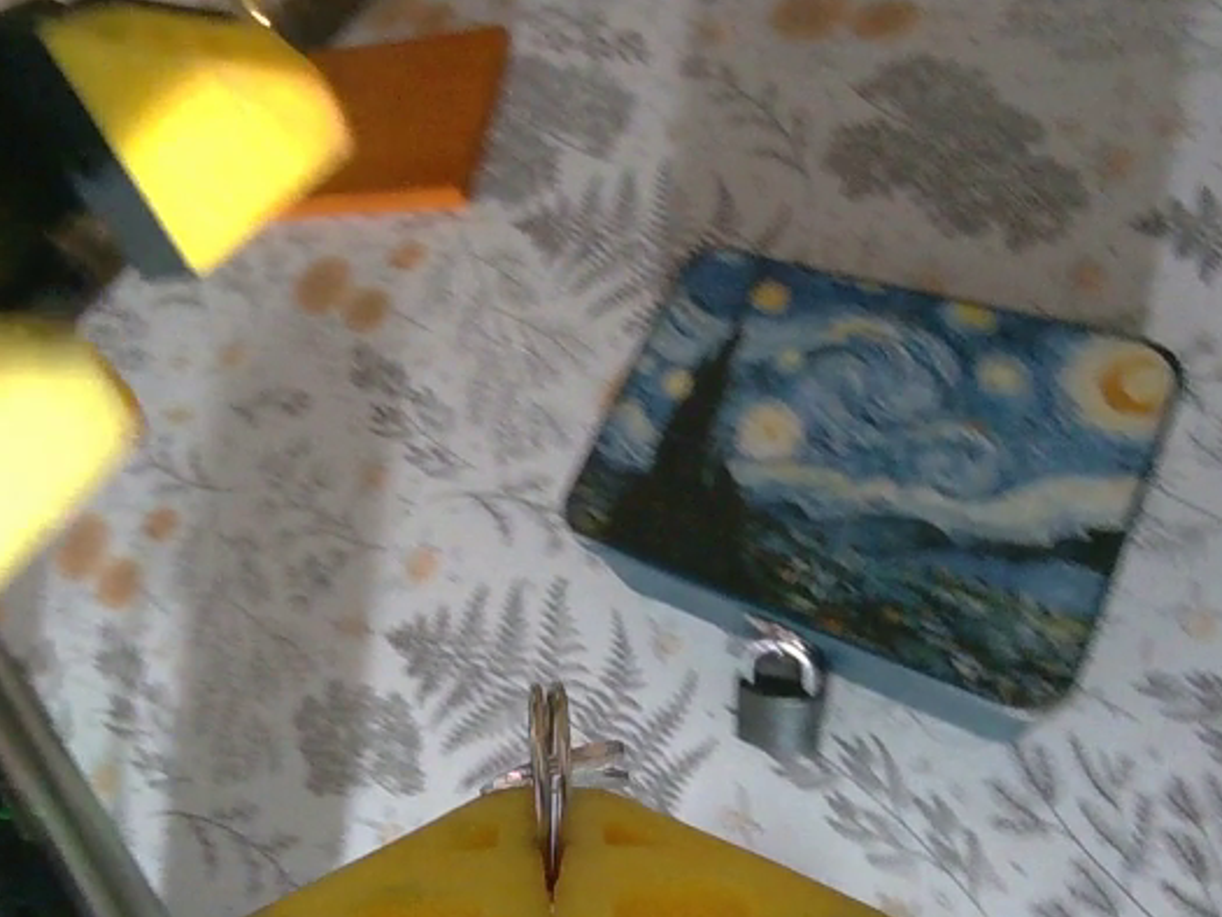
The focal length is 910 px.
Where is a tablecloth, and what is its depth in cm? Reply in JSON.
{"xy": [368, 631], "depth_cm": 43.1}
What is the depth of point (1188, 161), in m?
0.38
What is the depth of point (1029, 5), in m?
0.44
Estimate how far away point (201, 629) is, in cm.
46.5
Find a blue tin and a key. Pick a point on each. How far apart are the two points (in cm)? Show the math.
Blue tin: pixel (881, 482), depth ≈ 29.8 cm
Key: pixel (548, 750), depth ≈ 9.1 cm
Offset in the image plane ≈ 11.5 cm
Depth offset = 29.8 - 9.1 = 20.7 cm
Straight-line distance = √(offset in the image plane² + depth offset²) = √(11.5² + 20.7²) = 23.7 cm
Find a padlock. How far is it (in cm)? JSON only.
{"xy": [778, 701], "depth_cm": 32.7}
